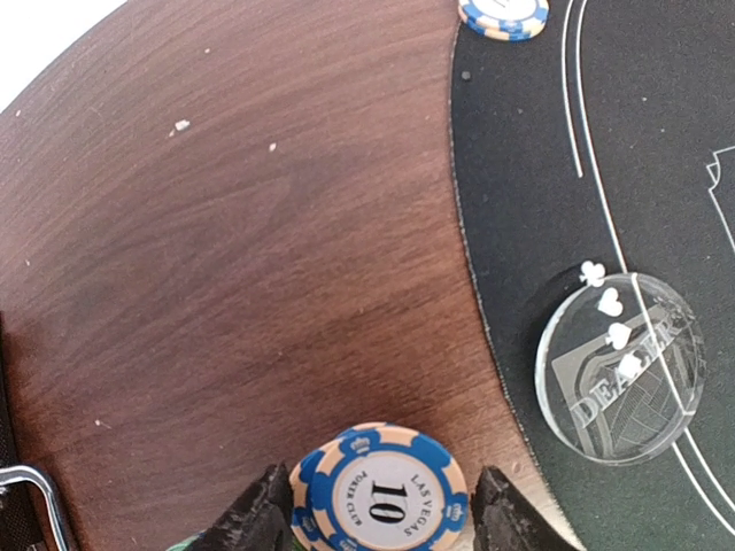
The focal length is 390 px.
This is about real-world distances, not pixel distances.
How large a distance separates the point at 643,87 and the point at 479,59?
73mm

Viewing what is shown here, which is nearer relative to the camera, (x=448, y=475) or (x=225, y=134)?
(x=448, y=475)

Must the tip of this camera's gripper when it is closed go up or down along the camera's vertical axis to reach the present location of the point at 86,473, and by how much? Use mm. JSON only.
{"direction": "down", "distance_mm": 36}

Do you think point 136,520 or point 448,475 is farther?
point 136,520

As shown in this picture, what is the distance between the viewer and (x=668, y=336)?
101 millimetres

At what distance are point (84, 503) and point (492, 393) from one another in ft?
0.637

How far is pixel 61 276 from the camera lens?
0.154 m

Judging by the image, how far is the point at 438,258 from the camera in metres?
0.126

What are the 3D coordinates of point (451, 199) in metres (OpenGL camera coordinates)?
(0.025, 0.030, -0.129)

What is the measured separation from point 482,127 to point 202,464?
163mm

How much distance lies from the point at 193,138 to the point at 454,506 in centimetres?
17.2

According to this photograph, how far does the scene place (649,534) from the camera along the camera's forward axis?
0.309ft

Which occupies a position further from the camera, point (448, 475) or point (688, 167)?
point (688, 167)

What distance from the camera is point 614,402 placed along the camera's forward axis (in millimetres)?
102

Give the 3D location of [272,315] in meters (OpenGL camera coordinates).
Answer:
(-0.037, -0.010, -0.131)

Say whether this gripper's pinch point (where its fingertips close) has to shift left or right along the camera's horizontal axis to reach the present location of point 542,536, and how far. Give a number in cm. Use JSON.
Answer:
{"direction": "right", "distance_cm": 3.0}

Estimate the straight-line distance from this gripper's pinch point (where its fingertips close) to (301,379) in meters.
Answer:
0.047

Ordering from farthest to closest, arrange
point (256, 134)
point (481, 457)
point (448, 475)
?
1. point (256, 134)
2. point (481, 457)
3. point (448, 475)

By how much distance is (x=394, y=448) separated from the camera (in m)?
0.087

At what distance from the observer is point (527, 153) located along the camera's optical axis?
0.125 m

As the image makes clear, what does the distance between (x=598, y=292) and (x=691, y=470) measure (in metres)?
0.078

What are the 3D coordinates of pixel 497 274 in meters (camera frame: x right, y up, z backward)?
(0.038, 0.004, -0.120)

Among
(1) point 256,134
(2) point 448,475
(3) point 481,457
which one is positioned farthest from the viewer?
(1) point 256,134

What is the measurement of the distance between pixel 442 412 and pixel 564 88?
0.130 m

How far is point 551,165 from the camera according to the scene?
0.404 ft

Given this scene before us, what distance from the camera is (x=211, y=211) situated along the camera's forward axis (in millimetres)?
143

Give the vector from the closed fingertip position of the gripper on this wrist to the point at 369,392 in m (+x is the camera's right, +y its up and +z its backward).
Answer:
(-0.004, 0.019, -0.029)
